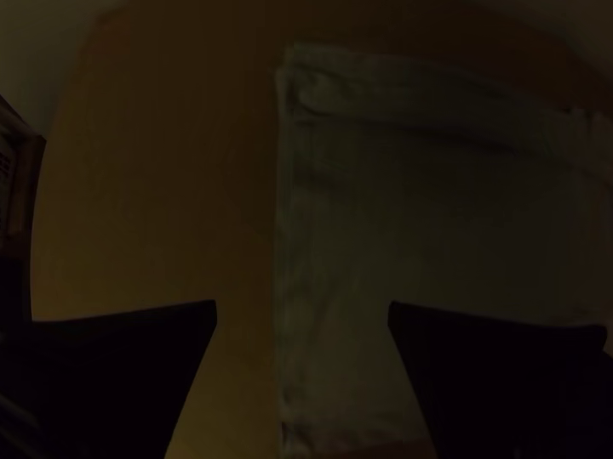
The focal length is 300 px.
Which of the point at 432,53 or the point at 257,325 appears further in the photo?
the point at 432,53

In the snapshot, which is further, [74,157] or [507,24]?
[507,24]

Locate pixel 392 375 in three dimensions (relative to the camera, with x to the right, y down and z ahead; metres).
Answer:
(0.073, 0.123, 0.219)

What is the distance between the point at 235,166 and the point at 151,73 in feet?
0.547

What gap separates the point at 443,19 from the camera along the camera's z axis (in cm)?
31.6

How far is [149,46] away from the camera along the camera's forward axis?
0.901 feet

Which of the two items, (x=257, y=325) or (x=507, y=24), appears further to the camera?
(x=507, y=24)

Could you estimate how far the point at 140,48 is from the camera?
0.899 ft

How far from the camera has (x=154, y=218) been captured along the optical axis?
235mm

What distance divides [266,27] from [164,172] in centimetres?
21.0

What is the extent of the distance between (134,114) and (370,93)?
246mm

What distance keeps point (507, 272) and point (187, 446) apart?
346 millimetres

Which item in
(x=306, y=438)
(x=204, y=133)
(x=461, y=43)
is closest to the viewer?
(x=306, y=438)

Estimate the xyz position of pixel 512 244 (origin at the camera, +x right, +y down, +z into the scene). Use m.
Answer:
(0.212, 0.015, 0.250)

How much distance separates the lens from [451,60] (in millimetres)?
294

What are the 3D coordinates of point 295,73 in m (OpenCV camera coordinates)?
(-0.011, -0.161, 0.272)

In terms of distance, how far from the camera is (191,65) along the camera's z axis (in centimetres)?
26.9

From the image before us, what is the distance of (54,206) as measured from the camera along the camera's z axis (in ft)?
0.750

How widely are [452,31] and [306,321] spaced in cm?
42.3

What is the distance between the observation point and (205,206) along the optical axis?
0.240 meters

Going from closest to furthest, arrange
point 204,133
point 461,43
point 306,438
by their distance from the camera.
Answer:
1. point 306,438
2. point 204,133
3. point 461,43

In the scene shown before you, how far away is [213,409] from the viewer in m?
0.205

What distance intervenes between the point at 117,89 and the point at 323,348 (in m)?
0.349
